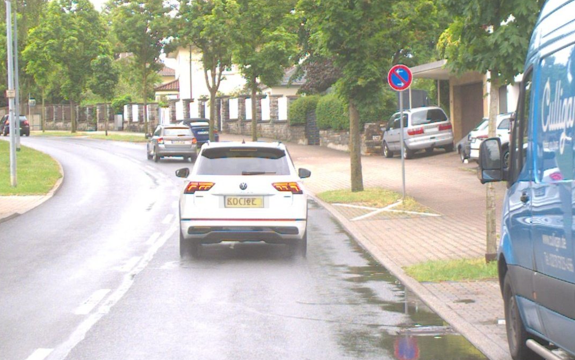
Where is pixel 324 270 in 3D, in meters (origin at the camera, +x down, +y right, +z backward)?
(1.16, 0.48, -23.76)

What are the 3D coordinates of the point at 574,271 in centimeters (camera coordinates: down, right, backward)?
(53, 167, -1066)

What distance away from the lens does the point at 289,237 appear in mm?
24822

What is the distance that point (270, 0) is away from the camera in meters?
69.4

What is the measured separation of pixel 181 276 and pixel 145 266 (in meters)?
1.92

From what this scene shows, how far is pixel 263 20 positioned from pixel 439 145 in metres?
9.38

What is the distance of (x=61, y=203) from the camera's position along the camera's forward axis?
42819mm

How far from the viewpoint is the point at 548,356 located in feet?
39.9

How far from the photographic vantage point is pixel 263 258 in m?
26.0

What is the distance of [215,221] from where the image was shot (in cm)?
2479

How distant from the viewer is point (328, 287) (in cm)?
2090

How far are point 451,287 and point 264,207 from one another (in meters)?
4.99

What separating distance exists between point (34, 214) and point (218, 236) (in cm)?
1357

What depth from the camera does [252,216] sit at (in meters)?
24.7

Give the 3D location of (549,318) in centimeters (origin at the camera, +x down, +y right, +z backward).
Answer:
(89, 170, -1193)

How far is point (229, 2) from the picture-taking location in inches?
3088

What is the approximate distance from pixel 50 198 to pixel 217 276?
22845 mm
